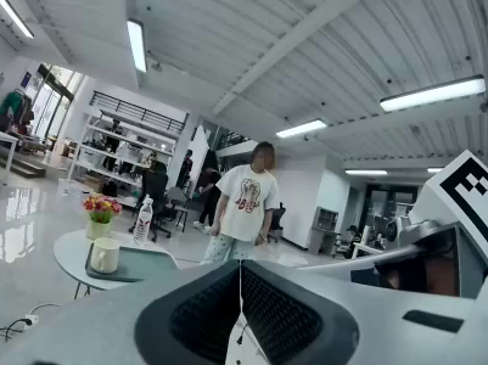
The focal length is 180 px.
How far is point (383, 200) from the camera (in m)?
4.82
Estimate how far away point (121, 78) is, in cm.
351.8
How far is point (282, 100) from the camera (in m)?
3.21
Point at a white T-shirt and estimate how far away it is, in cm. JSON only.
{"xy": [251, 192], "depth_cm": 148.0}
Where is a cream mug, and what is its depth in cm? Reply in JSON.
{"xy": [105, 258], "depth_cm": 44.8}
